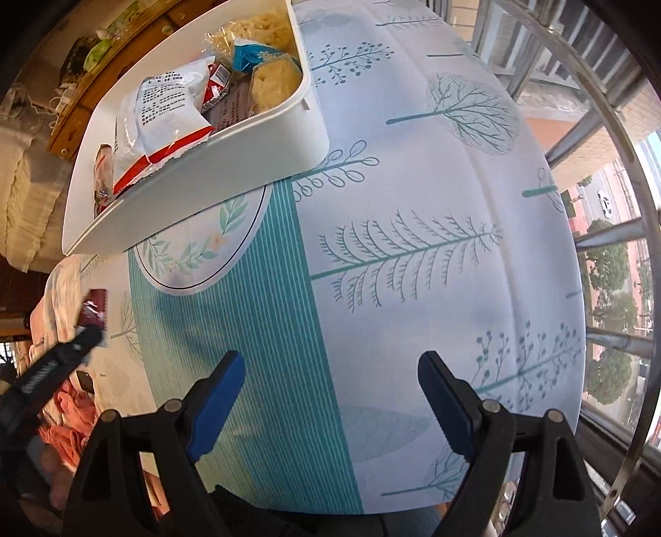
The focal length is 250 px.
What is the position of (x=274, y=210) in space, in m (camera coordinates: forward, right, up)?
(0.193, -0.046, 0.060)

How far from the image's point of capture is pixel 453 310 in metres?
0.164

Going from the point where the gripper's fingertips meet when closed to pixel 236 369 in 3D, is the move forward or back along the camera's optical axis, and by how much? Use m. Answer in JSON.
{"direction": "back", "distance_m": 0.026}

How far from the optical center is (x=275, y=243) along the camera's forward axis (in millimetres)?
193

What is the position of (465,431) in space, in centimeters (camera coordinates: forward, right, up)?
(6.1, 4.2, -4.6)

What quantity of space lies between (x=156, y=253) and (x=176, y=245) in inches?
1.40

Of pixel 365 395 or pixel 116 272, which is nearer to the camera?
pixel 365 395

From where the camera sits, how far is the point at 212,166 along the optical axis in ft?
0.445

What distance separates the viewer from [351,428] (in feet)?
0.584

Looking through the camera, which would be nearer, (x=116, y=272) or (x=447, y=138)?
(x=447, y=138)

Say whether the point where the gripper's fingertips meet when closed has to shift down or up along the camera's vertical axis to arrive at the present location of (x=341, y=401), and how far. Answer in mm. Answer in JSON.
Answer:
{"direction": "down", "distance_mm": 54}

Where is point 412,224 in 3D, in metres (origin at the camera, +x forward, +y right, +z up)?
(0.171, 0.058, 0.043)

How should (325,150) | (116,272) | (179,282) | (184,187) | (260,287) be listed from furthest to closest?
(116,272)
(179,282)
(260,287)
(325,150)
(184,187)

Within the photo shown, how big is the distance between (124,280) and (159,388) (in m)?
0.140

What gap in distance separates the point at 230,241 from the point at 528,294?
0.246m

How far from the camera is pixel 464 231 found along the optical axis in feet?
0.532

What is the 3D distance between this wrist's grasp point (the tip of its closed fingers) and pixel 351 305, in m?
0.056

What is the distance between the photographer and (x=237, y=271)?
0.657ft

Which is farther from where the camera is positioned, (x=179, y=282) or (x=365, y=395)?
(x=179, y=282)

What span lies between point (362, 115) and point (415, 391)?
22.5 centimetres

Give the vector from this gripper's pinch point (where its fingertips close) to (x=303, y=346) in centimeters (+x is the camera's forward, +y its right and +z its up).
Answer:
(5.8, -2.3, -1.0)

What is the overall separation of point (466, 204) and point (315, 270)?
0.125 m

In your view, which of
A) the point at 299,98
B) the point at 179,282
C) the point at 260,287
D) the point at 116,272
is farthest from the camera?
the point at 116,272

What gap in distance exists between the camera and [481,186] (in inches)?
6.23

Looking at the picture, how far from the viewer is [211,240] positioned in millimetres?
207

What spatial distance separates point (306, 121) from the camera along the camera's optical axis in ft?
0.397

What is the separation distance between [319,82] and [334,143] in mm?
81
